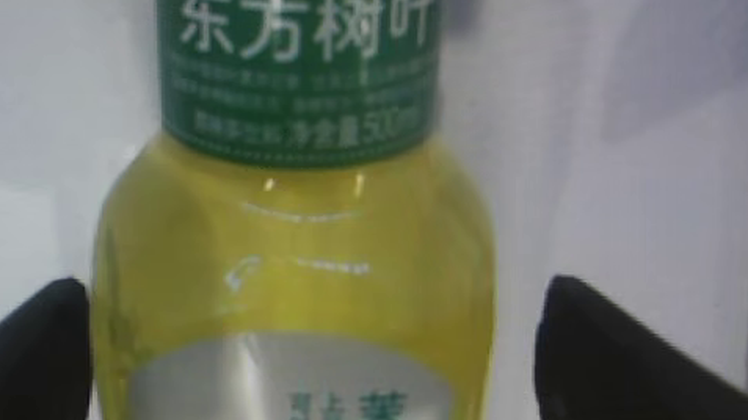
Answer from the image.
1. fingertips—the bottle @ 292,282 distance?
27 millimeters
